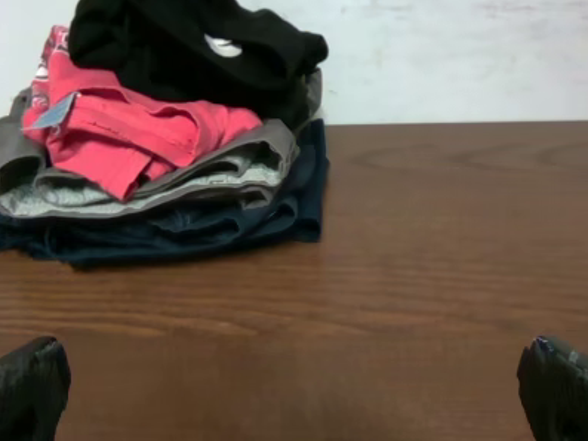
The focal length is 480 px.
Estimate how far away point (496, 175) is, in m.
0.498
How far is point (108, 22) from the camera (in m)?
0.380
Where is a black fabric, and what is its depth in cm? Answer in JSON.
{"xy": [150, 12], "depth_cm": 33.1}
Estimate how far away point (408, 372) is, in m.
0.294
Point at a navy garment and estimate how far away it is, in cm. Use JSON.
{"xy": [206, 228], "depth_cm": 35.0}
